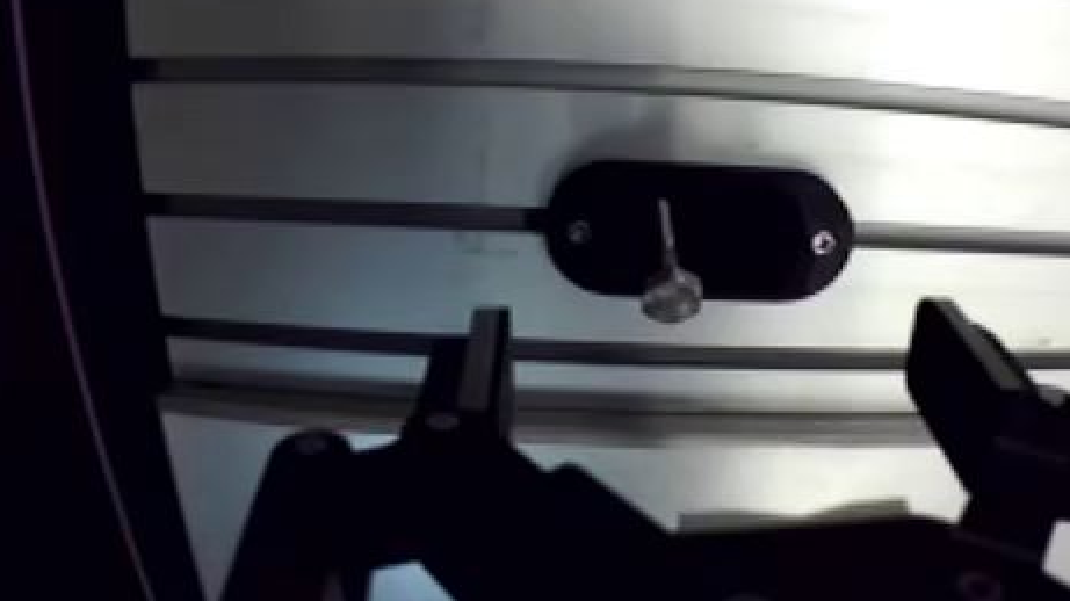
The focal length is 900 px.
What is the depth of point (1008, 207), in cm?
29.5
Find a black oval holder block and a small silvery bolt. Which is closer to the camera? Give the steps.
Black oval holder block: pixel (762, 221), depth: about 28.3 cm
Small silvery bolt: pixel (676, 293), depth: about 25.0 cm
Depths: 25.0 < 28.3
Answer: small silvery bolt
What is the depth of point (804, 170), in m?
0.291
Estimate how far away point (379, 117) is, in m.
0.290
